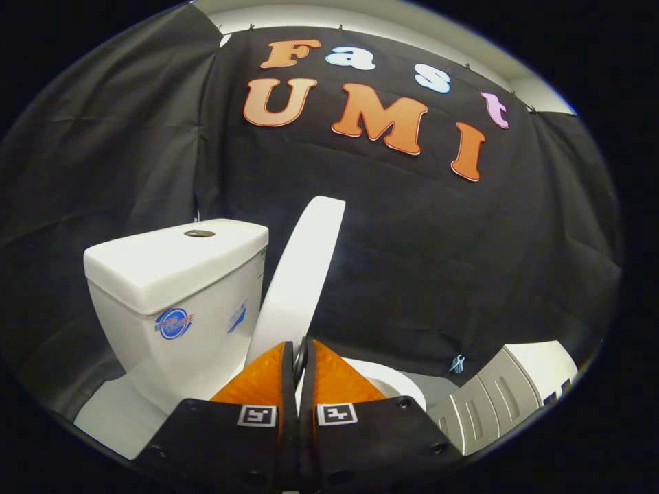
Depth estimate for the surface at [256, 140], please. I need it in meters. 0.924 meters.
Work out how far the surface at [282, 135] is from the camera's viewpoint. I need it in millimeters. 912 millimeters.
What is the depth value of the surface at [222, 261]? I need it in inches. 10.3 inches.
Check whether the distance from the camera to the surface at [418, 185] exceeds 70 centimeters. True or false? True.
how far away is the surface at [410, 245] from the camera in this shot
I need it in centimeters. 98.0 centimeters.
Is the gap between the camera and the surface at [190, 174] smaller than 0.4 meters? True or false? False.
